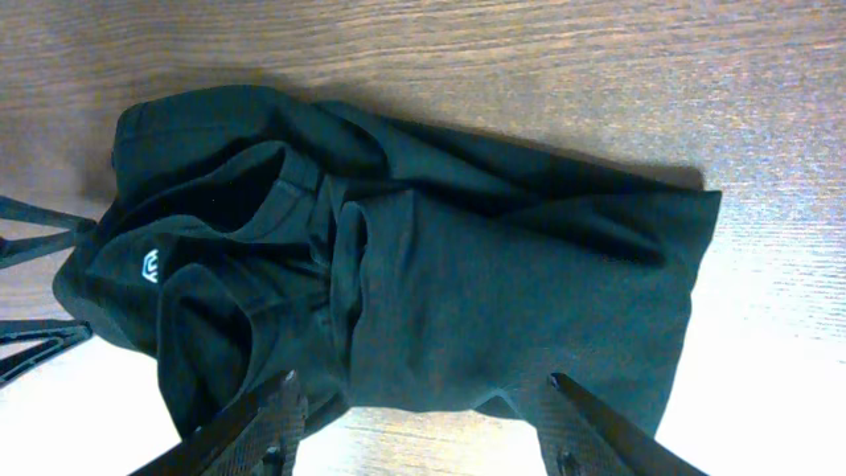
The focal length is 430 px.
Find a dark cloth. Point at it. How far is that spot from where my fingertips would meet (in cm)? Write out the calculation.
Where the fingertips would meet: at (418, 394), depth ≈ 9.5 cm
Dark cloth: at (424, 263), depth ≈ 22.5 cm
Ahead = object depth - fingertip depth = 22.5 - 9.5 = 13.0 cm
Right of the fingertips ≈ 0.3 cm
Down from the fingertips ≈ -2.1 cm
Total distance = √(ahead² + right² + down²) = √(13.0² + 0.3² + (-2.1)²) = 13.2 cm
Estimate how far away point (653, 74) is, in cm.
21.7
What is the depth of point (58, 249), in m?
0.294
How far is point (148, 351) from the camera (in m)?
0.280
